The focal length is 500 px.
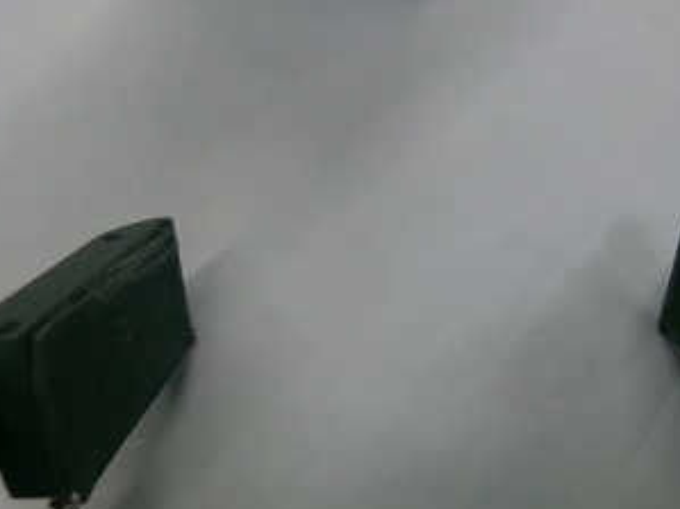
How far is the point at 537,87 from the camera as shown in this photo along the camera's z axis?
0.116 metres

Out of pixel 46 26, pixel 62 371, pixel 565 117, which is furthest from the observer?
pixel 46 26

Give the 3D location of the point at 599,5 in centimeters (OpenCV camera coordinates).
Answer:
(7.0, -6.8, 12.6)

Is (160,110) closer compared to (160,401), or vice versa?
(160,401)

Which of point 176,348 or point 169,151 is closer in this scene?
point 176,348

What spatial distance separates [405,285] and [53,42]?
0.360ft

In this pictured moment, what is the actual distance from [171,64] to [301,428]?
93 mm

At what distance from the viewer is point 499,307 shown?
96 millimetres

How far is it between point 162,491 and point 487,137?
0.097 metres

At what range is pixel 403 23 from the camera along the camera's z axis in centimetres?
12.7

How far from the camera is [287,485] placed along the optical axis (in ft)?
0.286

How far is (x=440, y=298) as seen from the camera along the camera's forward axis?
9.8cm

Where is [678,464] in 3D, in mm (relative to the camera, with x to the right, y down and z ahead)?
(61, 38, 82)

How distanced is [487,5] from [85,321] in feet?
0.399

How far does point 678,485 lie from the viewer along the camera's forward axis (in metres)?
0.081

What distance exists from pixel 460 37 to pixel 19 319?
113 mm

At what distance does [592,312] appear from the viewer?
0.094m

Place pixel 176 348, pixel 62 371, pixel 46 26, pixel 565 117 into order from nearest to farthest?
pixel 62 371
pixel 176 348
pixel 565 117
pixel 46 26

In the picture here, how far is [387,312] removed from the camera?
98 millimetres

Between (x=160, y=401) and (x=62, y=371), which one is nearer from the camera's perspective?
(x=62, y=371)

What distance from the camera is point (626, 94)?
0.374 ft

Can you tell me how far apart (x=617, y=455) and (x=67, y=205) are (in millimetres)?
122

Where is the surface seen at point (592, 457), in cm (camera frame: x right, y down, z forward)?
(4.5, 3.7, 8.4)
